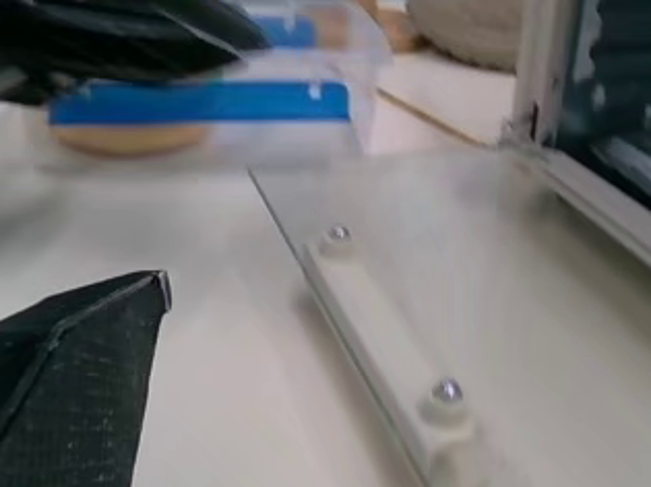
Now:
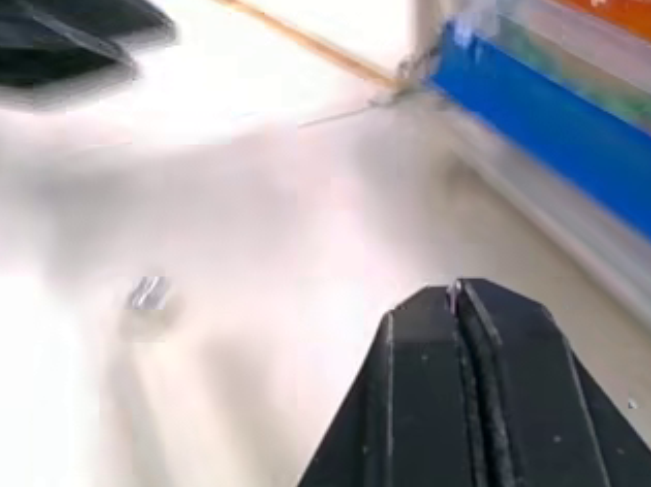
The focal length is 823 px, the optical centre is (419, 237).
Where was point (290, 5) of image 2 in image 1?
[394, 84]
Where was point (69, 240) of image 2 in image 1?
[244, 221]
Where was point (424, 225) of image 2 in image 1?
[512, 241]
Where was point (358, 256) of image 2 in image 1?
[463, 254]
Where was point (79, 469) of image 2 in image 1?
[273, 356]
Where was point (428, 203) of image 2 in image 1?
[514, 227]
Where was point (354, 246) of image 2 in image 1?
[459, 248]
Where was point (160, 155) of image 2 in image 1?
[304, 175]
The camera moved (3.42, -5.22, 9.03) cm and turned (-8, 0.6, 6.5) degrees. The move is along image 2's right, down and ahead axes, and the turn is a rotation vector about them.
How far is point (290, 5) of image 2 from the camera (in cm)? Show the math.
In image 1: (394, 84)
Lens distortion: small
Without the rotation = (394, 84) rotated by (8, -0.6, -6.5) degrees = (360, -34)
Shift in x = 360 - 290 = 70 px
Pixels from centre = 360 - 419 = -59 px
Depth = (focal length · move right - pixels from centre · move ahead) / shift = (823 · 3.42 - (-59) · 9.03) / 70 = (2814.66 - (-532.77)) / 70 = 3347.43 / 70 = 47.8 cm
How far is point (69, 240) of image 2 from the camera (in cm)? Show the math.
In image 1: (244, 221)
Lens distortion: small
Without the rotation = (244, 221) rotated by (8, -0.6, -6.5) degrees = (226, 126)
Shift in x = 226 - 69 = 157 px
Pixels from centre = 226 - 419 = -193 px
Depth = (focal length · move right - pixels from centre · move ahead) / shift = (823 · 3.42 - (-193) · 9.03) / 157 = (2814.66 - (-1742.79)) / 157 = 4557.45 / 157 = 29.0 cm
